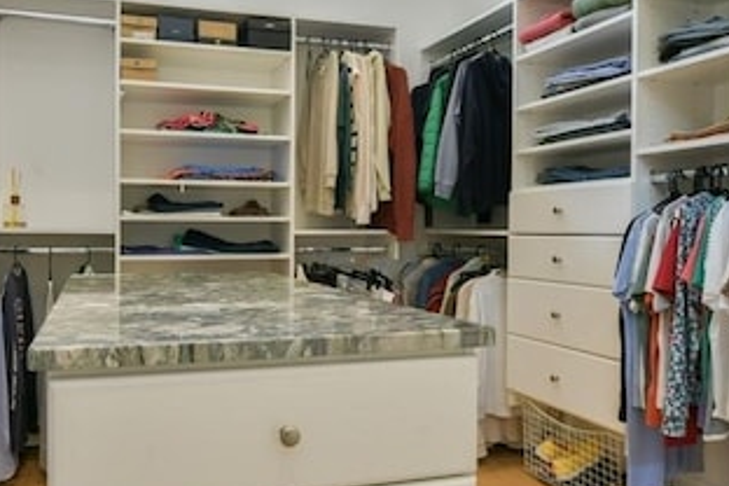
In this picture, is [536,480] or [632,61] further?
[536,480]

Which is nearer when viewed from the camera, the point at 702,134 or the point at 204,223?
the point at 702,134

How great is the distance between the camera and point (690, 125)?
2.50 m

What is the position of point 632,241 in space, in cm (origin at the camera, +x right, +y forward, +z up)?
(88, 228, 1)

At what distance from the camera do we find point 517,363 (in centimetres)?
292

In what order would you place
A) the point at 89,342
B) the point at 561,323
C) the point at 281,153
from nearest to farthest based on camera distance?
1. the point at 89,342
2. the point at 561,323
3. the point at 281,153

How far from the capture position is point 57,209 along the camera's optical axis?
2.86 m

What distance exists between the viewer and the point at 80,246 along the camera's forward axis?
114 inches

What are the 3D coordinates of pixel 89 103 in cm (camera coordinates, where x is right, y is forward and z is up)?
(-141, 290, 71)

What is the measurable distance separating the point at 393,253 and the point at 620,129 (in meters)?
1.27

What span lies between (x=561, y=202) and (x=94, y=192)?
218 centimetres

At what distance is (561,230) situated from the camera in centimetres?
269

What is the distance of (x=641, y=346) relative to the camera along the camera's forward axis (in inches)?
90.6

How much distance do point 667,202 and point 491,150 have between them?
94cm

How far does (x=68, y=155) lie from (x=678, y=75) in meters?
2.61

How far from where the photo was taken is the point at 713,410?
2078 millimetres

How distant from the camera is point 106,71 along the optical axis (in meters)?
2.91

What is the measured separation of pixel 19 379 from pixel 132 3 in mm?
1791

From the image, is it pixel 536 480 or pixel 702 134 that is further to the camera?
pixel 536 480

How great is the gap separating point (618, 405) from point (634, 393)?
0.46 feet

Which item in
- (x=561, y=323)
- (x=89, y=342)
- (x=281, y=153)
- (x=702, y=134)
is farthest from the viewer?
(x=281, y=153)

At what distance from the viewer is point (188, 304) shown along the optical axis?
125 cm

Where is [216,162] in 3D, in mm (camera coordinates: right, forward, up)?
(-814, 3179, 435)
